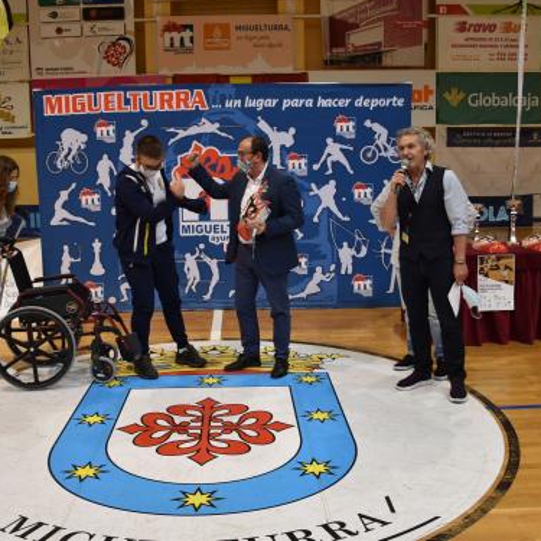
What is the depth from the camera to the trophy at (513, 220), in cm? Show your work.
Opposite edges: (514, 196), (514, 244)
Physical span across the line of sight ≈ 35.2 cm
Span in pixels = 244 - 196 = 48 px
Focal length ≈ 760 px
Distance from the camera = focal length · physical span / span in pixels = 760 · 35.2 / 48 = 557.3 cm
